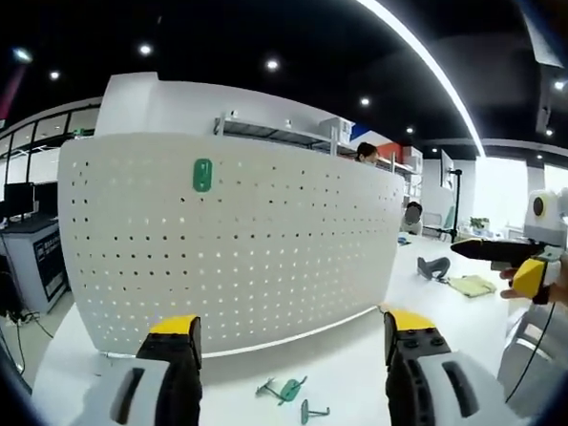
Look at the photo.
From where the camera sits, does point x=265, y=351 lie nearer than the green mounting plate at x=202, y=174? Reply YES or NO.
Answer: NO
Of point x=236, y=102 and the white pegboard at x=237, y=246, which lies nearer to the camera?
Answer: That's the white pegboard at x=237, y=246.
Work out how far the white desk at x=351, y=371 is from the camera's viewpoint. Use inches.
Answer: Approximately 10.4 inches.
Is distance camera to point x=131, y=152 smaller than 3.2 inches? Reply YES or NO.
Answer: NO
distance camera point x=192, y=105
Use inches.
Answer: About 88.4 inches.
